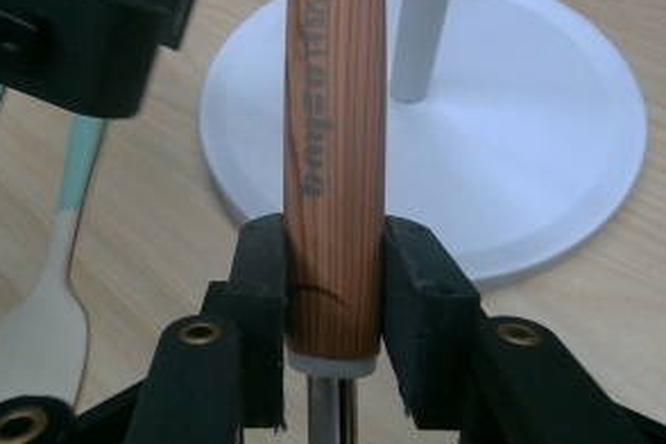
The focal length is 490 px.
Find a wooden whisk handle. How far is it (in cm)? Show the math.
Position in the image: (334, 123)
Opposite edges: (283, 161), (383, 163)
Apparent size = √((383 - 283)² + (163 - 161)²) = 100 px
Real size ≈ 1.7 cm
Depth = focal length · real size / apparent size = 490 · 1.7 / 100 = 8.3 cm
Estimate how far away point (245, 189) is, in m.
0.220
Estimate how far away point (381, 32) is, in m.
0.083
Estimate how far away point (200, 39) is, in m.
0.296
